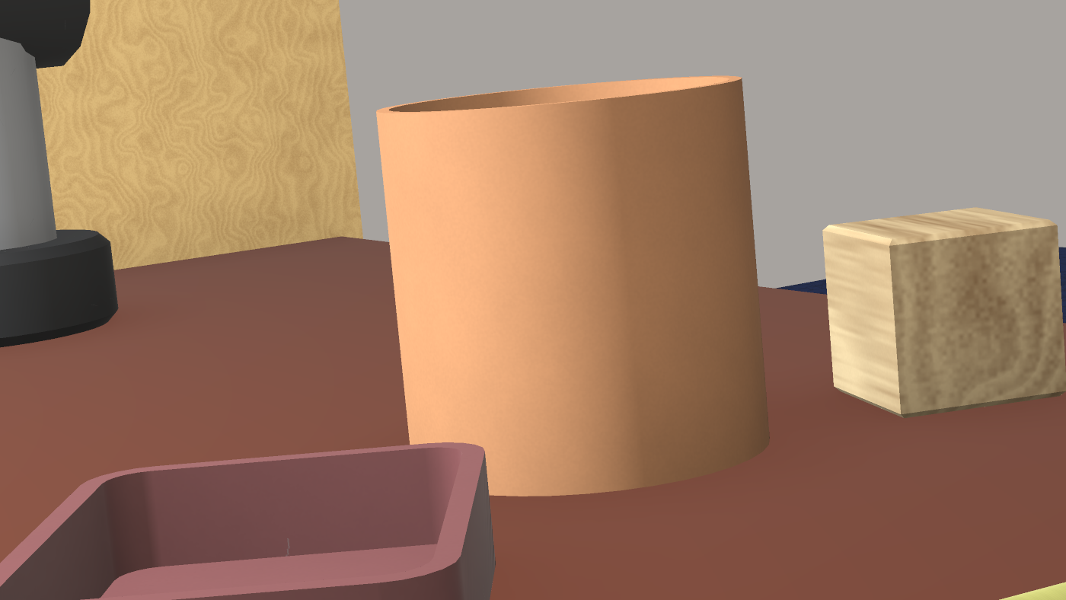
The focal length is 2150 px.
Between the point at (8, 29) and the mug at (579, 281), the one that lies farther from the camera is the point at (8, 29).
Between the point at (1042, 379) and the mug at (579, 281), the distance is 13.6cm.
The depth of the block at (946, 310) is 53.4cm.
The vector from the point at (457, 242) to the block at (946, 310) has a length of 13.0cm.
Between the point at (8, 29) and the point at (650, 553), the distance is 47.1cm.
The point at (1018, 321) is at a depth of 53.9cm.
